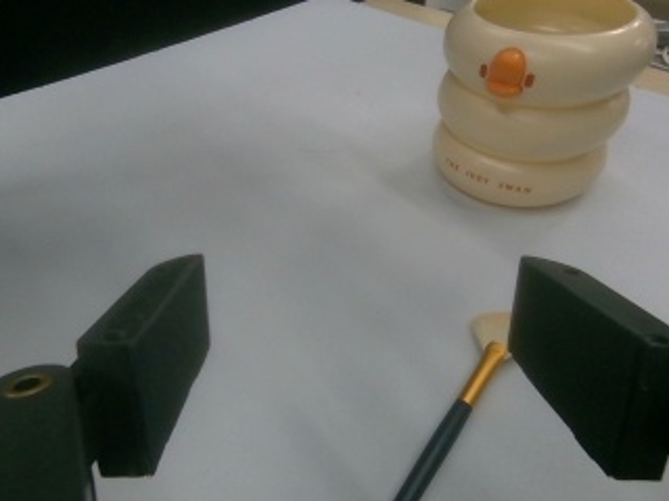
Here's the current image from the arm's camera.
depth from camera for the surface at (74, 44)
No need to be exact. Approx. 0.48 m.
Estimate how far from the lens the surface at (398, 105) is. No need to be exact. Approx. 0.38 m.
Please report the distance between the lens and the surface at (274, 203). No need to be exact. Approx. 0.29 m.
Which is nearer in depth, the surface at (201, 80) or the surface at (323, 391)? The surface at (323, 391).
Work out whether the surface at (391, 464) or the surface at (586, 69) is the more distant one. The surface at (586, 69).
